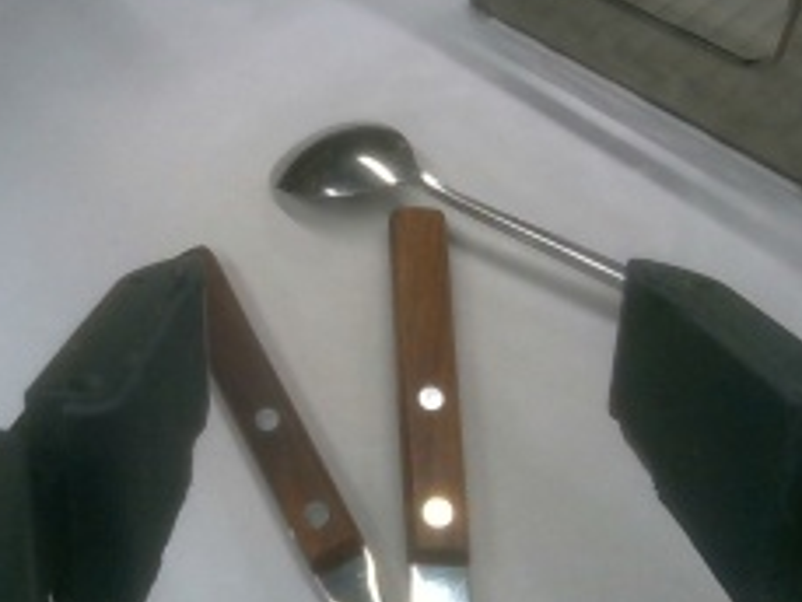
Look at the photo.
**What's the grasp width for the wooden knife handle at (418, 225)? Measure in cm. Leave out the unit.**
1.3

